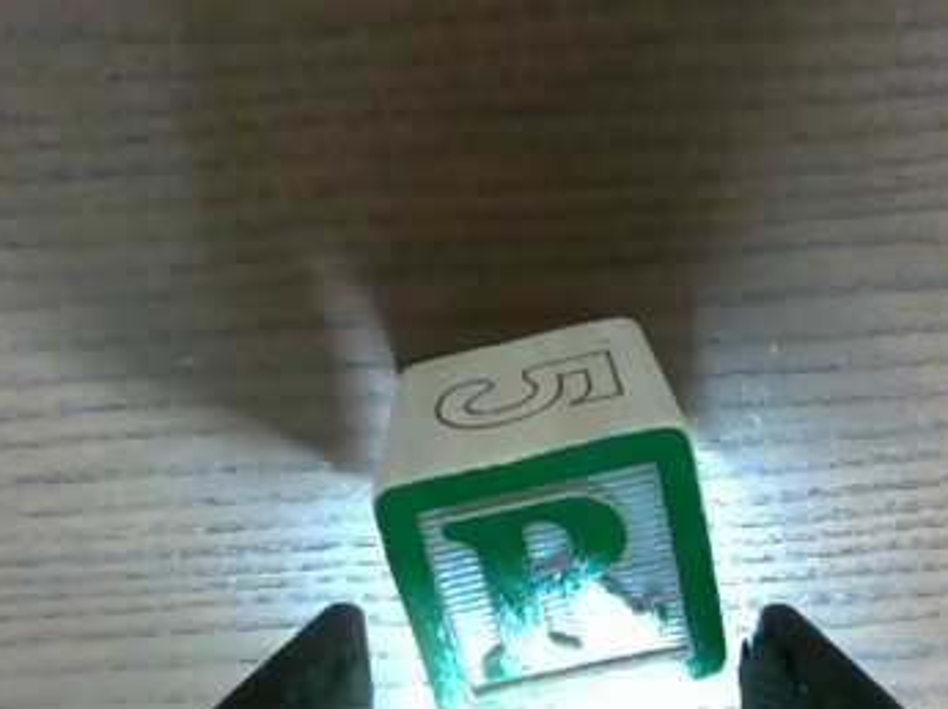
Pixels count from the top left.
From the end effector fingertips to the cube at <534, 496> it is 2.4 centimetres.
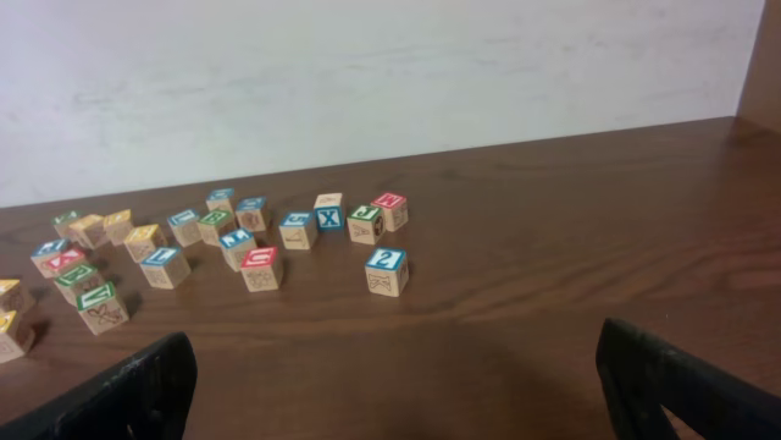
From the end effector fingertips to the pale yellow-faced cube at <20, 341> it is 41.0 centimetres.
